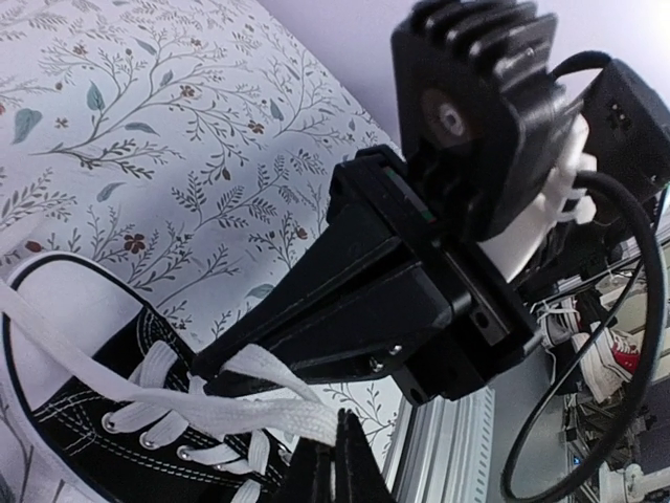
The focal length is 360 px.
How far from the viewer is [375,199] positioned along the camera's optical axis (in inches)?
4.76

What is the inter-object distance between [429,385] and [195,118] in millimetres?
265

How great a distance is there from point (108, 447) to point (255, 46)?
1.465 feet

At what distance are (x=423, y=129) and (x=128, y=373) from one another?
13.5 cm

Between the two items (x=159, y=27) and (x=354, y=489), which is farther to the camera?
(x=159, y=27)

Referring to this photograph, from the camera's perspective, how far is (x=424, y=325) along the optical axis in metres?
0.100

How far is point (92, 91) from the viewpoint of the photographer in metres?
0.208

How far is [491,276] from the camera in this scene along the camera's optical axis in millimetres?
112

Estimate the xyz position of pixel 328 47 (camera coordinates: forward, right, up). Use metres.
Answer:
(0.521, -0.006, 0.324)

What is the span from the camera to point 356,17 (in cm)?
48.5

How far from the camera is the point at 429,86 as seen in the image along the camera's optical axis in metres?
0.062

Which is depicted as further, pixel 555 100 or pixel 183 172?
pixel 183 172

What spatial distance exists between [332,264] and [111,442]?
0.373ft

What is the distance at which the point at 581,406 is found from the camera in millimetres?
636

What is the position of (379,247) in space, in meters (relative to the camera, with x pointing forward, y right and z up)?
(0.112, 0.015, 0.000)

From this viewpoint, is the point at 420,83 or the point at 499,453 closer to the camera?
the point at 420,83

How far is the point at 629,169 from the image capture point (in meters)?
0.098

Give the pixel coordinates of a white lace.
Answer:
[262,419]
